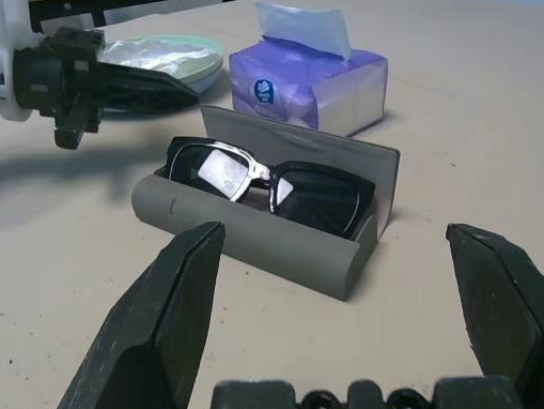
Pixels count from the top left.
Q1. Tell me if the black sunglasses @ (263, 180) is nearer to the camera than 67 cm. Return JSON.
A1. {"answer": true}

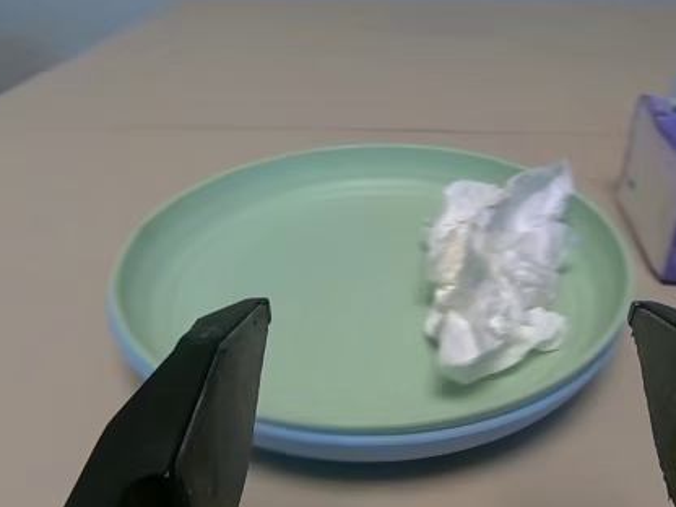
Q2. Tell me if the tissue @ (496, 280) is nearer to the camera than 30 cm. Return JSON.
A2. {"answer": true}

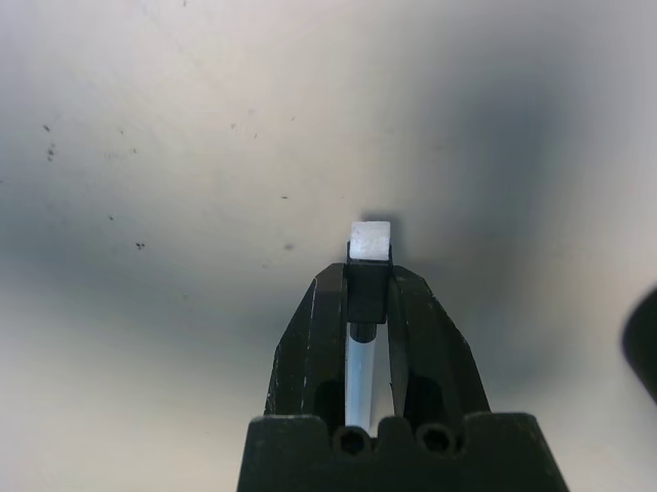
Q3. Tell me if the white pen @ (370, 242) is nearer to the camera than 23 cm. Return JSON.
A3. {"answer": true}

